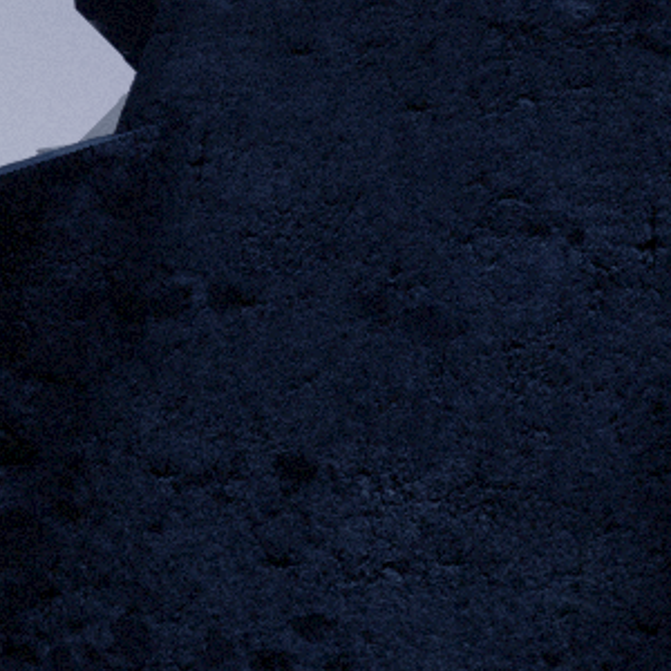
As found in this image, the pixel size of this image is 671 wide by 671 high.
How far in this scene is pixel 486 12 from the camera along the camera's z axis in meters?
2.83

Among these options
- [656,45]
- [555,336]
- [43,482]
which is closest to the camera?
[555,336]

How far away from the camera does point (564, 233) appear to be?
252cm

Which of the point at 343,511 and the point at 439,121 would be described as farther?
the point at 439,121

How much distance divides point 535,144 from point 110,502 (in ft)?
6.83

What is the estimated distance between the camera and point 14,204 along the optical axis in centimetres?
263

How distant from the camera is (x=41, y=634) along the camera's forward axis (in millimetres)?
2694

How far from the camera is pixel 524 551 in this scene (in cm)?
229

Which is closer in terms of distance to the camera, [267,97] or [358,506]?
[358,506]

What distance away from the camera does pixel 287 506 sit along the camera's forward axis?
255 cm

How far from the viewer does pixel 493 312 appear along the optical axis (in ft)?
8.28

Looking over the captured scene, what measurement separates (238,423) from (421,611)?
37.2 inches

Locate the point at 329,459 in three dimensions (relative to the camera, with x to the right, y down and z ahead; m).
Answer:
(-0.01, 0.45, 2.55)

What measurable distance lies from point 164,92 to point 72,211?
0.73m

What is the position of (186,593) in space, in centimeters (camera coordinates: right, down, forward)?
(-53, 94, 258)

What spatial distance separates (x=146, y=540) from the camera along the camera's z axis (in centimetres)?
267

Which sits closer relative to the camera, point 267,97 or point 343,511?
point 343,511

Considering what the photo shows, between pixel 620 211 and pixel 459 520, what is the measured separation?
122cm

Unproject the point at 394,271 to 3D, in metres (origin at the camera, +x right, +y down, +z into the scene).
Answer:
(0.23, -0.23, 2.66)

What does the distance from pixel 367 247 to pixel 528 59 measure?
0.94 meters

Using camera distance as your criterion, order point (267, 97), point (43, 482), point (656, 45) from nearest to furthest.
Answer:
point (656, 45) < point (43, 482) < point (267, 97)

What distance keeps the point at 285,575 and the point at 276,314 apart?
961mm

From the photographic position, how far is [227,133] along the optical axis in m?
3.02
